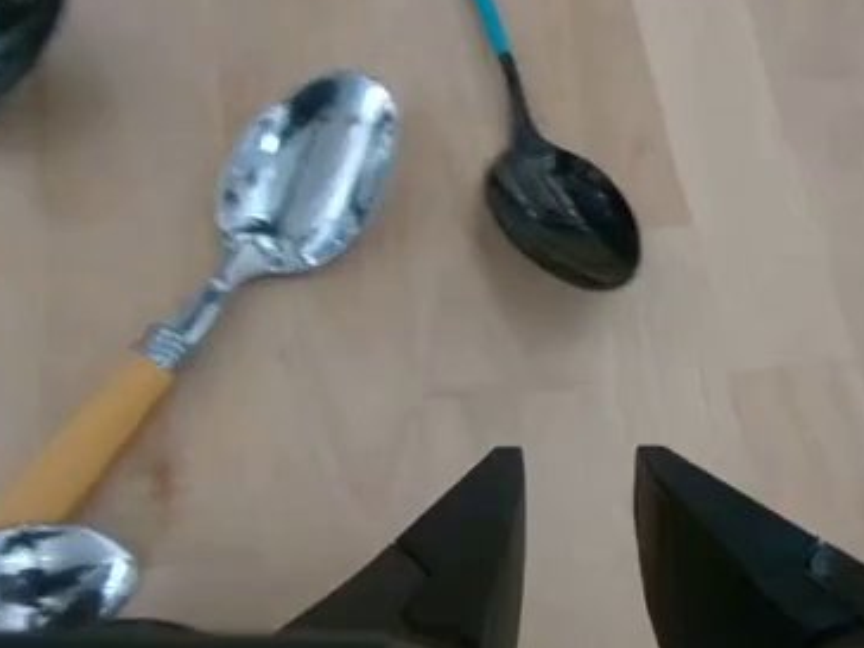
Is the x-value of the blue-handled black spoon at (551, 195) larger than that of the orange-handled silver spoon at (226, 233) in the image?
yes

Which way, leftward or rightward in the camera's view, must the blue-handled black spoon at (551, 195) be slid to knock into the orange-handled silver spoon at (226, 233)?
leftward

